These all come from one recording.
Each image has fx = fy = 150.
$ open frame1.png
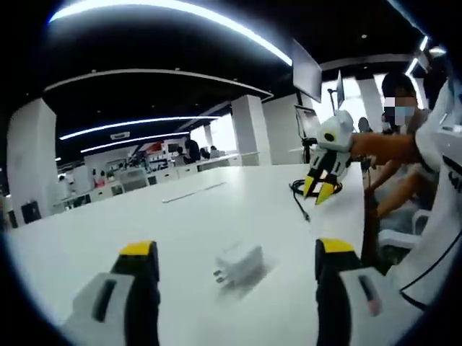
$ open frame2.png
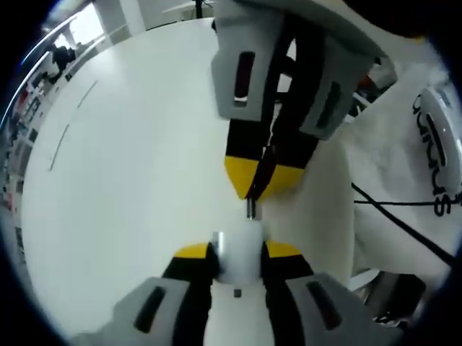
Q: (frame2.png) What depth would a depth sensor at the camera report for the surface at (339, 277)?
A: Depth: 10.4cm.
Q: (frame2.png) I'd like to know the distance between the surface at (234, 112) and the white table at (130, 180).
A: They're about 14.4cm apart.
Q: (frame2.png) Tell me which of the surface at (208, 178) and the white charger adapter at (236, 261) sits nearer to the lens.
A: the white charger adapter at (236, 261)
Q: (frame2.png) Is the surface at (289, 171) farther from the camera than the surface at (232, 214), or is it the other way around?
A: The more distant is the surface at (232, 214).
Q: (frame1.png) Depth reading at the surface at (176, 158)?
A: The surface at (176, 158) sits about 379.5cm away.
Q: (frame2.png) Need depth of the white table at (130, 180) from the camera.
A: The depth is 14.3cm.
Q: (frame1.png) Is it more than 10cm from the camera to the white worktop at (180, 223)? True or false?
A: true
